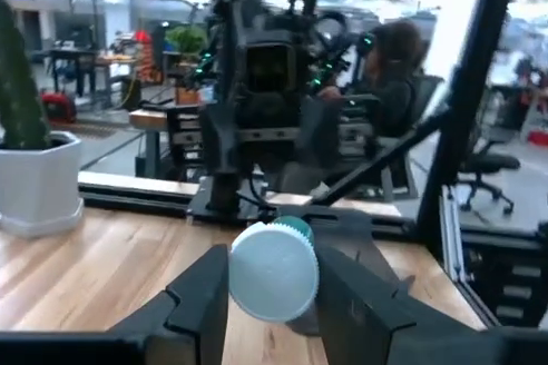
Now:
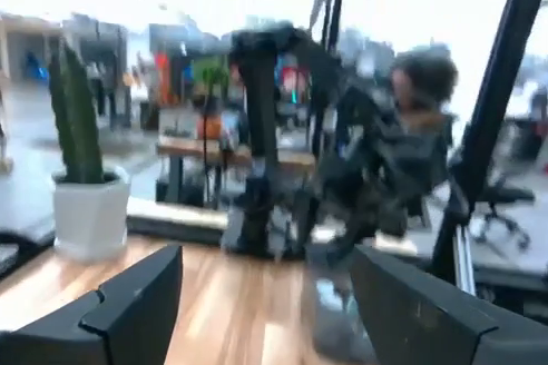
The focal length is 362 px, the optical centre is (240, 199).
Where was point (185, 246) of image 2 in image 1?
[147, 217]
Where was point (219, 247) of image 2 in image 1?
[185, 217]
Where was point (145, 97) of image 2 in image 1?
[126, 73]
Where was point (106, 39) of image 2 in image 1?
[81, 12]
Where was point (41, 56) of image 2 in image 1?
hidden
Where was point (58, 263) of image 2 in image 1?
[2, 238]
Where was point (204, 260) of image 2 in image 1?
[167, 231]
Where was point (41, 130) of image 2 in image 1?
hidden
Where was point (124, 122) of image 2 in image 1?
[104, 100]
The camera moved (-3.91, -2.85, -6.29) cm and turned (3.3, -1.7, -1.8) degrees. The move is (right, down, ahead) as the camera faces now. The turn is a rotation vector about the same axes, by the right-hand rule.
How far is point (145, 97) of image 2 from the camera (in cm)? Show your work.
Match in image 1: (126, 73)
Lens distortion: small
Corrected for the turn = (126, 73) rotated by (-3.3, 1.7, 1.8) degrees = (143, 94)
Parallax in y = 94 - 97 = -3 px, too small to triangulate
Depth ~ 507.5 cm
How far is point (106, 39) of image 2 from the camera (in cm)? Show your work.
Match in image 1: (81, 12)
Lens distortion: small
Corrected for the turn = (81, 12) rotated by (-3.3, 1.7, 1.8) degrees = (103, 35)
Parallax in y = 35 - 39 = -4 px, too small to triangulate
Depth ~ 484.3 cm
